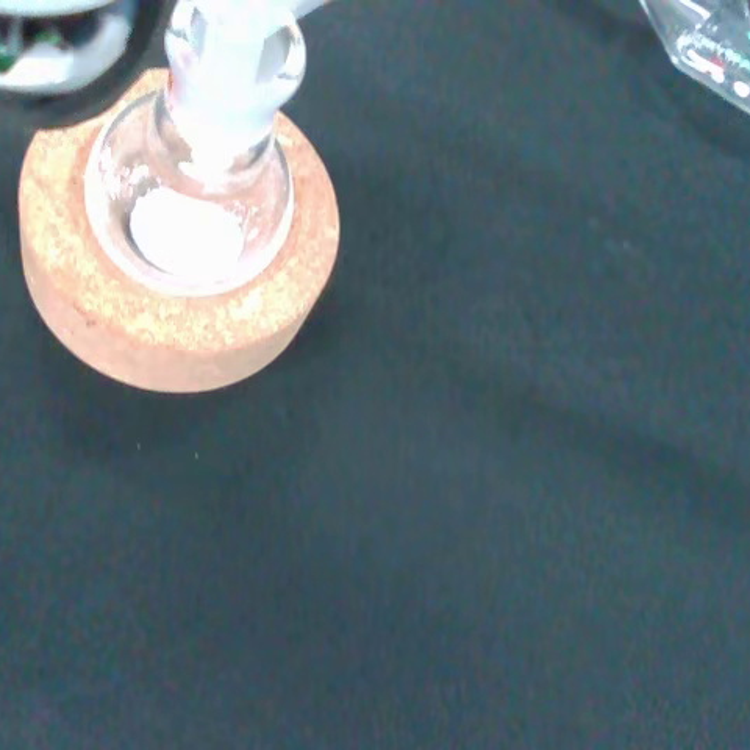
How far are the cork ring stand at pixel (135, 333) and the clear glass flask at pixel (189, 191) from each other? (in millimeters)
35 millimetres

